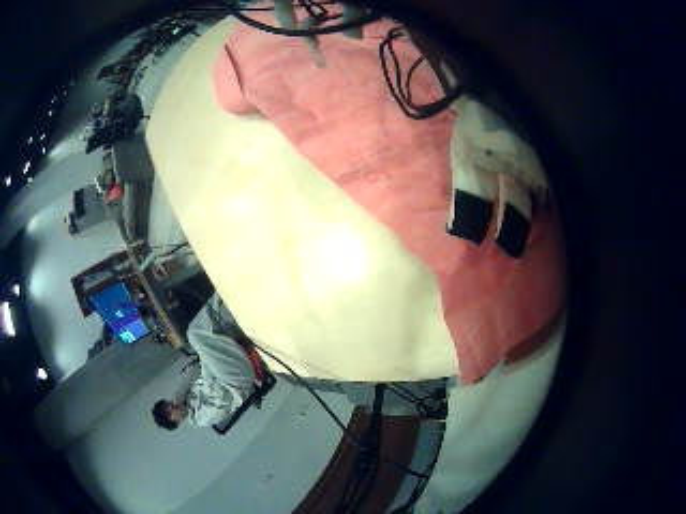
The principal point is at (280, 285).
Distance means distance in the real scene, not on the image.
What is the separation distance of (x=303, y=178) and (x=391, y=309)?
0.159 metres

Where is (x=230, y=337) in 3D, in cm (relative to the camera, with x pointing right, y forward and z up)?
(-30.0, 91.4, -31.5)

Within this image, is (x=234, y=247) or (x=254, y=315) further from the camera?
(x=254, y=315)

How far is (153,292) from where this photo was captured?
2.639 feet

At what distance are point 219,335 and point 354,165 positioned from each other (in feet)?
3.109

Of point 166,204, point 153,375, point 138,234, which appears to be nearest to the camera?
point 153,375

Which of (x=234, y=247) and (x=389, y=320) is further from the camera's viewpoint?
(x=234, y=247)

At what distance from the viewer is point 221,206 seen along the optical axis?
0.701ft

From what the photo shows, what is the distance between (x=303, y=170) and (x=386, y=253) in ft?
0.363

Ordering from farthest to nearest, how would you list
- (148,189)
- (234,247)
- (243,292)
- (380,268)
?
(148,189)
(243,292)
(234,247)
(380,268)

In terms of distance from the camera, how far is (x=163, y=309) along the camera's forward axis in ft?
2.737

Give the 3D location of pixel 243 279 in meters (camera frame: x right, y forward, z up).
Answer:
(-0.062, 0.263, 0.009)

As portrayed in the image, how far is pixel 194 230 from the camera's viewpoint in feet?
0.938

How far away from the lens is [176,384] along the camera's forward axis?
1.584 m

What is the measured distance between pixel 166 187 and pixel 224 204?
0.228 m

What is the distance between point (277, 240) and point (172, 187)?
0.289 meters

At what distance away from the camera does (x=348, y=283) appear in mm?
162

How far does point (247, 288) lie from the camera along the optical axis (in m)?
0.267

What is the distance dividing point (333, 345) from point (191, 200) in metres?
0.342

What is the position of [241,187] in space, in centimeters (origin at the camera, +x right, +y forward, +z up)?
(-5.0, 18.0, 12.4)

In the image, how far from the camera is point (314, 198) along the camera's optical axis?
5.55 inches

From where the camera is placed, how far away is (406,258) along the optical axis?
11.8cm

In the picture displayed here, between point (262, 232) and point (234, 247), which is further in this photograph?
point (234, 247)
